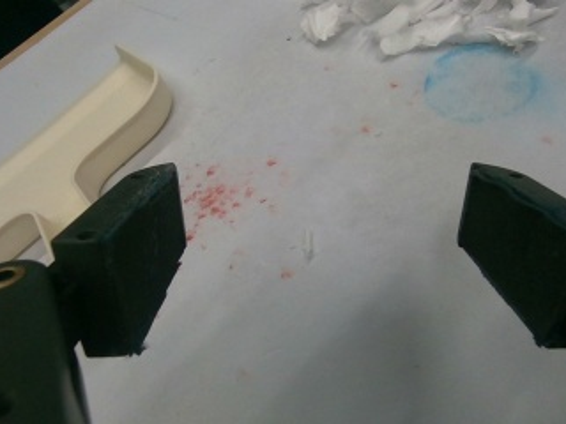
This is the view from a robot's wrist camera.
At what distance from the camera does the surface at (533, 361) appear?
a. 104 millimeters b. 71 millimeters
a.
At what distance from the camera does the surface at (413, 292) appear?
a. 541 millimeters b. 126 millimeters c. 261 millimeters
b.
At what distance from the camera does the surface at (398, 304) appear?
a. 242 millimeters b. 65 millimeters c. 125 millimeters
c.
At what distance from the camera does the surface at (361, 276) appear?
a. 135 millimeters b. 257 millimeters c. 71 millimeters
a.
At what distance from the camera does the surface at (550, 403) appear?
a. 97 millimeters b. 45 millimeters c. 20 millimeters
a.
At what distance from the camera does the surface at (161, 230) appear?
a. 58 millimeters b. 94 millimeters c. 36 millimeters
b.
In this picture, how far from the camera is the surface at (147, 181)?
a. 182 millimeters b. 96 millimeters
b.
